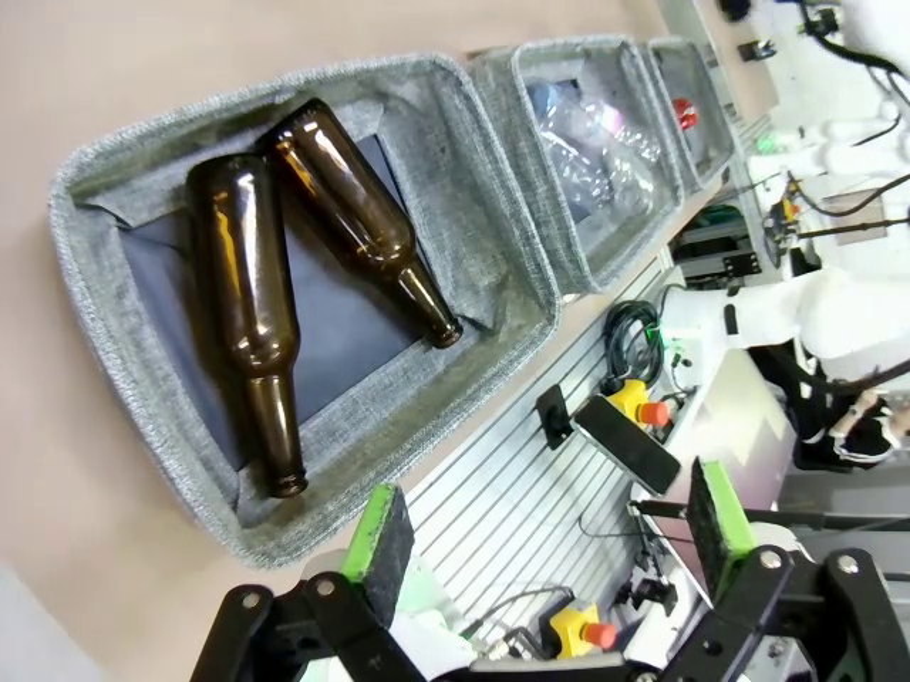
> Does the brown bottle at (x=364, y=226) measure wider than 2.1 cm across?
Yes.
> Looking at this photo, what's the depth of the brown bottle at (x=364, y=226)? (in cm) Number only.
31.4
